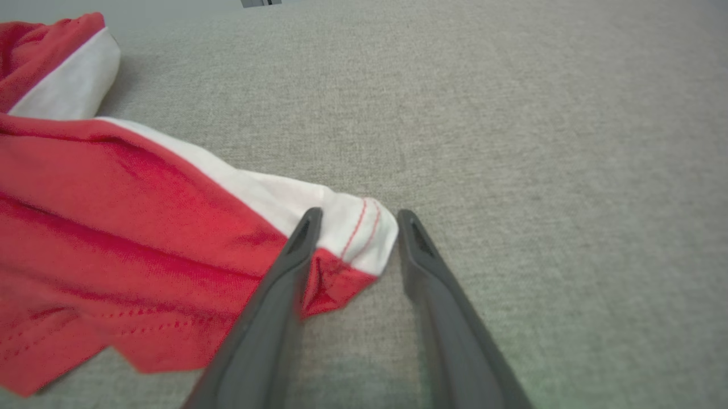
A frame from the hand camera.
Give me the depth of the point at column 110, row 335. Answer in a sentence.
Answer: The camera's distance to the point at column 110, row 335 comes out to 8 cm.
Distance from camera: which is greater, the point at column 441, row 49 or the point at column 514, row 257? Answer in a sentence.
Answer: Of the two, the point at column 441, row 49 and the point at column 514, row 257, the farther is the point at column 441, row 49.
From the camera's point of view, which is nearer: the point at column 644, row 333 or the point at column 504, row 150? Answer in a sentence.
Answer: Comparing how far the point at column 644, row 333 and the point at column 504, row 150 are from the camera, the nearer is the point at column 644, row 333.
